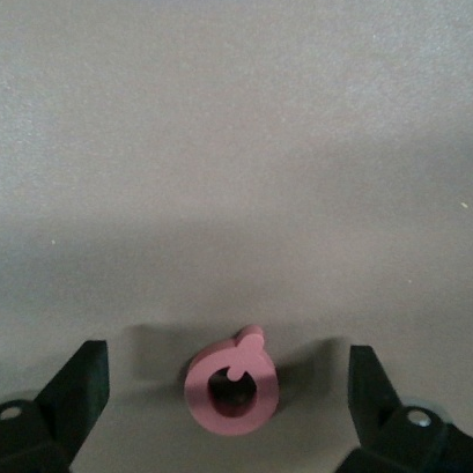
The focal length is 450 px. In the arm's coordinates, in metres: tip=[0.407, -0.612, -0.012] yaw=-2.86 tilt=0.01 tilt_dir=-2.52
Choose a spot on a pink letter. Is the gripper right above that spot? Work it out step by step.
Pink letter: at (231, 384)
Where the gripper would land: (228, 369)
Offset right in the picture: about 0.001 m
Offset up in the picture: about -0.004 m
Picture right, in the arm's axes = (cos(yaw), sin(yaw)) = (cos(-2.86), sin(-2.86)) = (-0.961, -0.278)
Picture up, in the arm's axes = (-sin(yaw), cos(yaw)) = (0.278, -0.961)
Move = offset right * picture right + offset up * picture up = 0.001 * (-0.961, -0.278) + (-0.004) * (0.278, -0.961) = (-0.002, 0.004) m
Target = tip + move = (0.407, -0.612) + (-0.002, 0.004) = (0.405, -0.608) m
Length of the move = sqrt((-0.002)^2 + 0.004^2) = 0.004 m
Lined up (within 0.02 m)? 0.004 < 0.02, so yes
